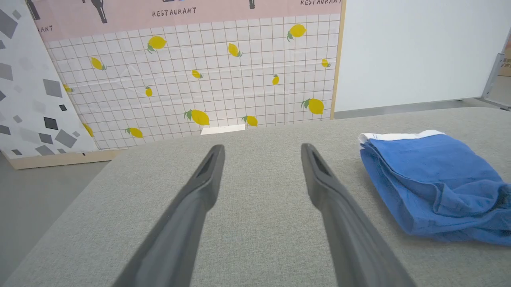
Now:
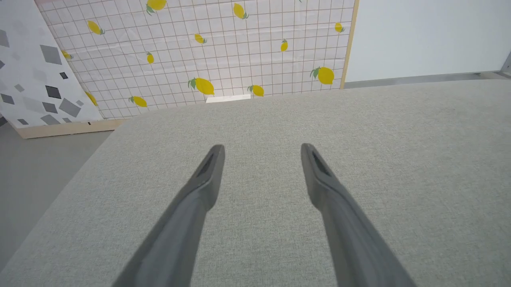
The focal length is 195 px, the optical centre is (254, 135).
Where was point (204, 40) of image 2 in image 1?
[201, 76]
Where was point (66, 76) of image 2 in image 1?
[65, 108]
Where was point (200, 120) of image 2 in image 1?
[194, 152]
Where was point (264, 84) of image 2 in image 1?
[258, 114]
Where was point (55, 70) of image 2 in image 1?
[55, 103]
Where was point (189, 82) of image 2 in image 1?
[185, 113]
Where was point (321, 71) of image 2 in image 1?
[311, 102]
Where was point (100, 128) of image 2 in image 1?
[94, 159]
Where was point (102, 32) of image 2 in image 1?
[104, 67]
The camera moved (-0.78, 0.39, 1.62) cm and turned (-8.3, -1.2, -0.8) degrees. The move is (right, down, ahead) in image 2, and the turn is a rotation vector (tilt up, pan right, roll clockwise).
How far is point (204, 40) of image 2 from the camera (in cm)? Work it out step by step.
In image 1: (201, 76)
Lens distortion: small
Corrected for the turn = (201, 76) rotated by (8.3, 1.2, 0.8) degrees = (204, 43)
Shift in y = 43 - 40 = 3 px, too small to triangulate
Estimated depth ≈ 81.3 cm
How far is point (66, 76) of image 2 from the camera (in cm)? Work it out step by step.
In image 1: (65, 108)
Lens distortion: too large to triangulate
Estimated depth ≈ 86.1 cm
